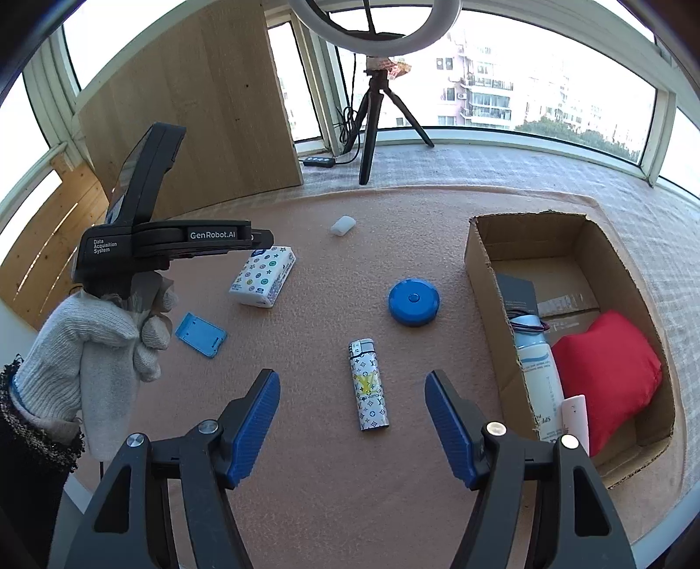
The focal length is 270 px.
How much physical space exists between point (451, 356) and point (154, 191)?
0.884 feet

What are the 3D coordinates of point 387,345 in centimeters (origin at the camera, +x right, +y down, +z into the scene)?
(3.3, 3.9, 24.8)

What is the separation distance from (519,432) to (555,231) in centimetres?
22.4

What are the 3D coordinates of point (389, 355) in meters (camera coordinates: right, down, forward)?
(0.035, 0.047, 0.242)

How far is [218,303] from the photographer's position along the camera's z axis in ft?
1.041

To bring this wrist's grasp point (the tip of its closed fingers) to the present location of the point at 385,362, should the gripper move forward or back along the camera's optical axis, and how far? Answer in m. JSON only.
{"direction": "forward", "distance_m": 0.109}

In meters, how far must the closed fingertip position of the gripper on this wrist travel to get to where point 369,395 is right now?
0.095

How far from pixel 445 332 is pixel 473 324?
30mm

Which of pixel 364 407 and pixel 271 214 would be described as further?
pixel 271 214

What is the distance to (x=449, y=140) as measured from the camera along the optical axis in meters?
0.458

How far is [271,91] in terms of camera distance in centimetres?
31.8

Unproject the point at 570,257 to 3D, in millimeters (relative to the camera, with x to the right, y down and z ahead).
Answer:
(274, -58, 252)

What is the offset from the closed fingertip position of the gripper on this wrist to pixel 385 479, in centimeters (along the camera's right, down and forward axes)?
(2.6, 10.3, 5.2)

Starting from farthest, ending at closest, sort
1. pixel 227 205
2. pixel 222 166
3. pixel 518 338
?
pixel 227 205 → pixel 222 166 → pixel 518 338

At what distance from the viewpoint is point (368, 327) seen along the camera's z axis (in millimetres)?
262

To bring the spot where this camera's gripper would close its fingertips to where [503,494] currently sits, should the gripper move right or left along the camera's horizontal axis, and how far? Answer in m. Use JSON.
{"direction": "right", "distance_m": 0.036}

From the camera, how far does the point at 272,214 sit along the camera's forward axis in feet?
1.320

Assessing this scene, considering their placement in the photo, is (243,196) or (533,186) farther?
(243,196)

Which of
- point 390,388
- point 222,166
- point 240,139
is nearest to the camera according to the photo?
point 390,388

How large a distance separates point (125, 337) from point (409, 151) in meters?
0.530

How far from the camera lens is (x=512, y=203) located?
0.329 m

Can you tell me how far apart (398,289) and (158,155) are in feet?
0.786

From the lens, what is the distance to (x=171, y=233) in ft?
0.436

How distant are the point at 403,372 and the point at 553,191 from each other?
41.3 centimetres

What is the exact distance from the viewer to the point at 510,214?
0.227 metres

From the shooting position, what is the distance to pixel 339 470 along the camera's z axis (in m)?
0.191

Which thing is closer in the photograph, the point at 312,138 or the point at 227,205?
the point at 227,205
